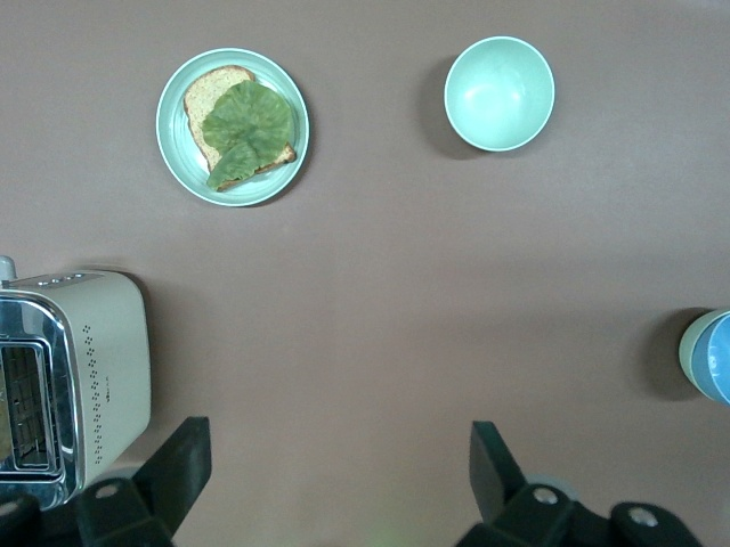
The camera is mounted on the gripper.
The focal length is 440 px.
Query: With the camera turning leftward, would whatever is at the centre of the current view leave the shot later or earlier than the mint-green bowl at column 500, row 84?
Result: later
Query: If x were measured rightward from the left edge, which of the mint-green bowl at column 500, row 84 and the image centre would have the higher x, the centre or the object?
Result: the object
